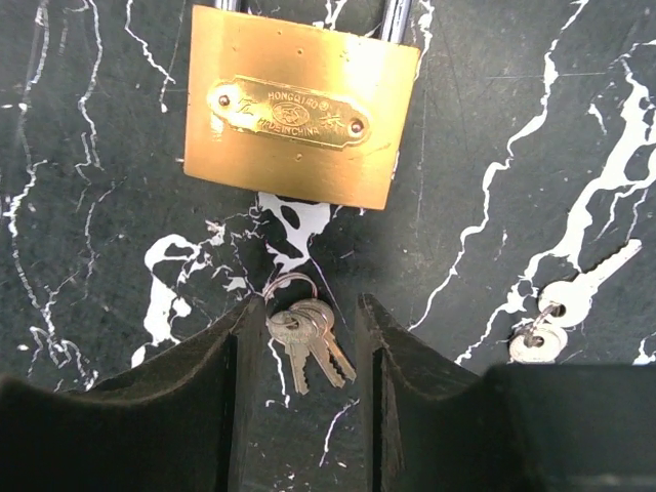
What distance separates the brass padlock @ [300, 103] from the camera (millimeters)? about 132 mm
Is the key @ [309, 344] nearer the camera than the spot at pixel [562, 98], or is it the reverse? the spot at pixel [562, 98]
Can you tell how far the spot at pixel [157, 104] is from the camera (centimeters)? about 14.9 cm
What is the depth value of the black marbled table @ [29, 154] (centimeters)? about 15.6 cm
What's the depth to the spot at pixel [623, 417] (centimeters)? about 3.1 cm
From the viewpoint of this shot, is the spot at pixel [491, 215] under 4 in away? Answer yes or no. no
